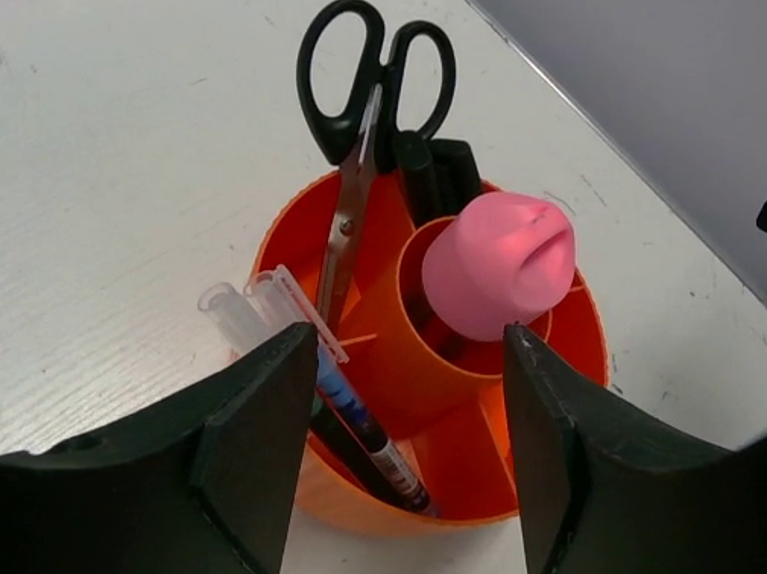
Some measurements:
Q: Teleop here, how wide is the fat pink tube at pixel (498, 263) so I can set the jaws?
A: 0.051 metres.
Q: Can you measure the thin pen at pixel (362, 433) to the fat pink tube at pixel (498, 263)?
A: 0.086 metres.
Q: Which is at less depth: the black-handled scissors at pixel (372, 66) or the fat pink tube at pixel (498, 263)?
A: The fat pink tube.
